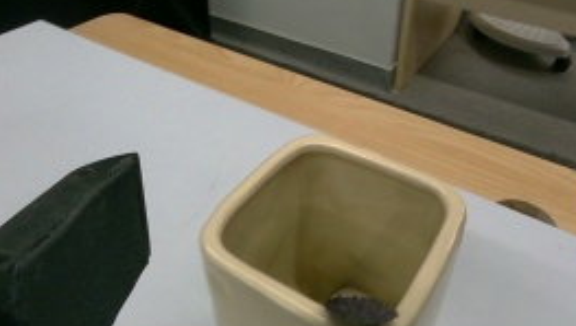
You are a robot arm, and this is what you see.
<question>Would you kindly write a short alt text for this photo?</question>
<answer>A glossy, open container with rounded corners stands near a dark gripper finger, with a small dark piece visible at its near rim.</answer>
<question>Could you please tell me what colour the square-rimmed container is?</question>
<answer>The square-rimmed container is a cream or pale yellow colour.</answer>
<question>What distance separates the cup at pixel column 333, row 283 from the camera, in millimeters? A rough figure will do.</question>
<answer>257</answer>
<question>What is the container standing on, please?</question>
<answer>A pale white-grey sheet or board on a wooden table</answer>
